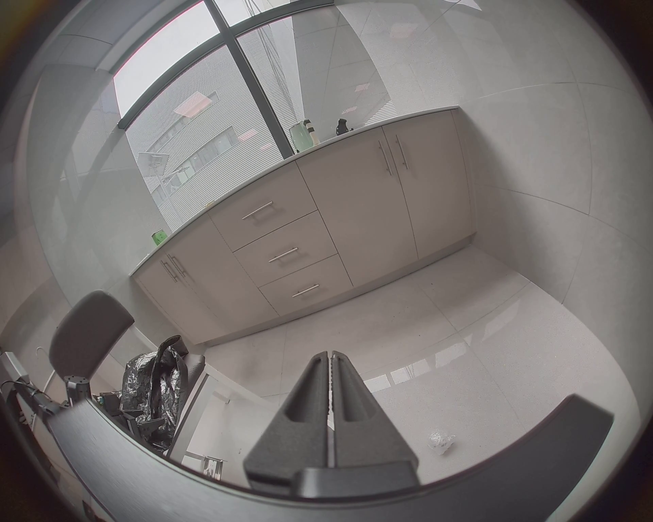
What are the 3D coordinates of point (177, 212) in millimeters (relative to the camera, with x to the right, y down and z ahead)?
(-1204, -392, 1127)

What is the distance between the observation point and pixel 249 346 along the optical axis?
101.2 centimetres

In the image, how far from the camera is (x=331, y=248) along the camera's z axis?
0.81m

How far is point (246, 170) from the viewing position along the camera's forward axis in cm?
105.2

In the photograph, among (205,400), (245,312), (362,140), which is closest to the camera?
(205,400)

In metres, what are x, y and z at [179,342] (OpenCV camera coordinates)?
(-0.439, 0.243, 0.399)

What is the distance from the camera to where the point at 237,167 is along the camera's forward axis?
103.6cm

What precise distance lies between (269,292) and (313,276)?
0.25 m

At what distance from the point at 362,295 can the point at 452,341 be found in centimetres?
54.6

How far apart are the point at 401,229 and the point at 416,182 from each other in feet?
0.75

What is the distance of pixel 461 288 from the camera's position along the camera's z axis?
2.384 ft

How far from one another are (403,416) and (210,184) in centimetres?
165.0

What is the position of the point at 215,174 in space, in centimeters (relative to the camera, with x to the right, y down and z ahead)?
(-78.5, -61.5, 104.0)

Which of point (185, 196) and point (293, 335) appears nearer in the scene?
point (293, 335)

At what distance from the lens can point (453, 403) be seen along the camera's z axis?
0.38 meters

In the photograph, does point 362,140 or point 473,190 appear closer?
point 362,140

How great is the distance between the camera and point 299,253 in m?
0.80

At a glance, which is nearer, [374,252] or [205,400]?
[205,400]

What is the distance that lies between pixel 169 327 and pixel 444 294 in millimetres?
1694

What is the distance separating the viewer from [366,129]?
1.926ft

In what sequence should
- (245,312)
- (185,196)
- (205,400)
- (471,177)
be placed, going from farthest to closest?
1. (185,196)
2. (245,312)
3. (471,177)
4. (205,400)

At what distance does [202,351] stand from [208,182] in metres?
1.27

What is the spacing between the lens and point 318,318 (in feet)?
3.28
